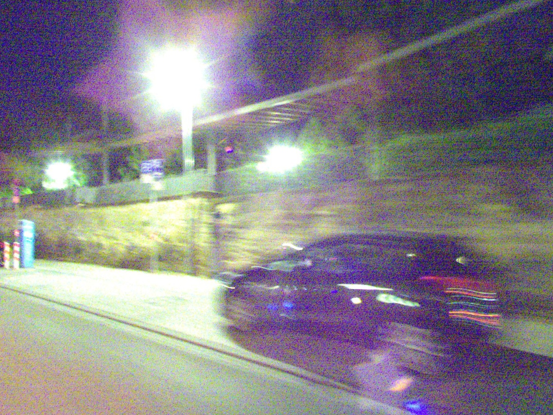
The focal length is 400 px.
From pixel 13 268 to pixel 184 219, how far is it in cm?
784

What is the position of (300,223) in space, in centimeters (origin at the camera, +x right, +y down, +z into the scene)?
(61, 40, 1006)

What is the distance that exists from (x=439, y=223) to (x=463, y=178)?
936 millimetres

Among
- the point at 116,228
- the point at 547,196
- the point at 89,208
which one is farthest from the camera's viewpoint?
the point at 89,208

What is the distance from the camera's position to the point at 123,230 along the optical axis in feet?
49.8

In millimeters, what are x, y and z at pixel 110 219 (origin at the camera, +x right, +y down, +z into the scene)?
(-6495, 472, 15766)

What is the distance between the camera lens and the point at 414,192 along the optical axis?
8.22 m

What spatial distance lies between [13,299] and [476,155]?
426 inches

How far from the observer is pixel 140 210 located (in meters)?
14.8

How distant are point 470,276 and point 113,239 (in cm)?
1422

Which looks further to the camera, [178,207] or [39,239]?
[39,239]

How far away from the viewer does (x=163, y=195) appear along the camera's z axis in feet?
50.9

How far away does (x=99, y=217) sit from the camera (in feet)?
53.5

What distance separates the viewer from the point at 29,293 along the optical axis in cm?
985

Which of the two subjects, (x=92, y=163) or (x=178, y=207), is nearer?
(x=178, y=207)

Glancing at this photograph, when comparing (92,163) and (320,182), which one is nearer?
(320,182)

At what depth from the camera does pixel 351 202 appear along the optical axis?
30.1ft

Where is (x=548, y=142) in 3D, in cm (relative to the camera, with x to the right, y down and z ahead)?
(545, -126, 802)

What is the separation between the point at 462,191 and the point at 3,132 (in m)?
47.5

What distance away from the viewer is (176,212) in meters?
13.5

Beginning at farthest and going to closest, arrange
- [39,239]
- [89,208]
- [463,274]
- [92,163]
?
[92,163] → [39,239] → [89,208] → [463,274]

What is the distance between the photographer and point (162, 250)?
13598mm

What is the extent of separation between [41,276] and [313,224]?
938 centimetres
